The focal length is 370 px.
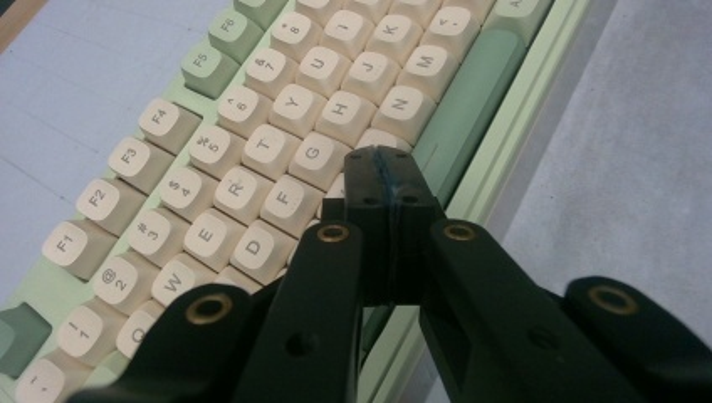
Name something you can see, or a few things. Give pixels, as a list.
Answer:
- keyboard (209,193)

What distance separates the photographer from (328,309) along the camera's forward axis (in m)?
0.059

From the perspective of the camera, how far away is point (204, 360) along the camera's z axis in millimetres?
52

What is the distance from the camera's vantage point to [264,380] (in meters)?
0.047

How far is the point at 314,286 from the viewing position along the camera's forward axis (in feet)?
0.212

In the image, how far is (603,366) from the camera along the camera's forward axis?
0.159 ft
